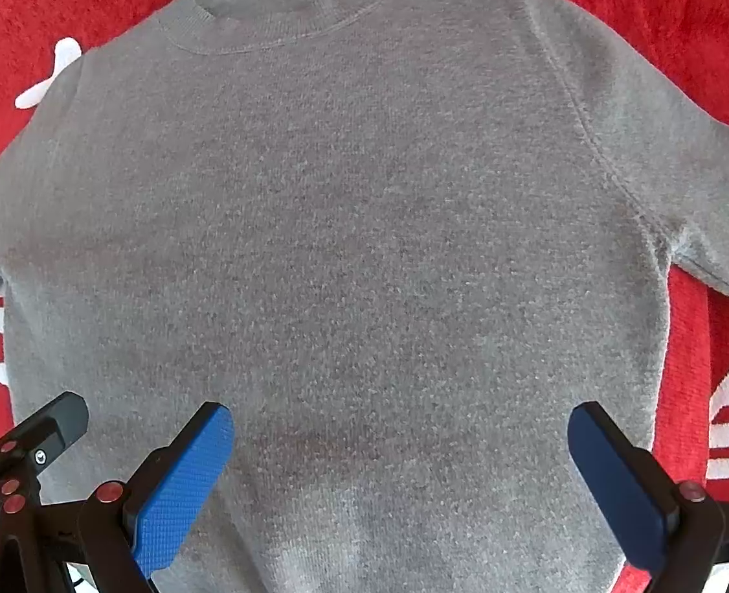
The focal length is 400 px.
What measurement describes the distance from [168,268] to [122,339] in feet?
0.16

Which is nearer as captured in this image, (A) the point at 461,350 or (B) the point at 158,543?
(B) the point at 158,543

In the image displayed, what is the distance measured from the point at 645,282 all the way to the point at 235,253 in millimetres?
199

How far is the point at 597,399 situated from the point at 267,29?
278mm

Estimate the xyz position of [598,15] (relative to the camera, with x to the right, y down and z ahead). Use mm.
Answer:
(148, -184, 177)

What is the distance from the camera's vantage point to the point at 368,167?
180mm

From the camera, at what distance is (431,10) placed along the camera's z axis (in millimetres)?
193

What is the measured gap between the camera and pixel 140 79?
0.21 m

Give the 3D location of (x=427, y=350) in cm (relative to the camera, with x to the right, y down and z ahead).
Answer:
(2.7, 2.3, 16.6)

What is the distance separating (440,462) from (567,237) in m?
0.12

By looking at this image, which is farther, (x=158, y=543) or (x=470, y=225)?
(x=470, y=225)

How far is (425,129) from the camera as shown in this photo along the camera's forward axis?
0.18 metres

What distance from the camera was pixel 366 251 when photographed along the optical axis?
0.573ft

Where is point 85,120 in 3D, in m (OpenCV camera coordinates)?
(-0.203, -0.122, 0.212)

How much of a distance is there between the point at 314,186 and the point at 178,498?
145 millimetres

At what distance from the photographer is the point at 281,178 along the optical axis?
0.18 m

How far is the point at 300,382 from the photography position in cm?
17.3

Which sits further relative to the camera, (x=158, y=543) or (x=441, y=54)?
(x=441, y=54)

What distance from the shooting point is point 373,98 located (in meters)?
0.19

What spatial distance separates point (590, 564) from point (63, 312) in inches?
12.86

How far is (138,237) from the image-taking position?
0.625 feet
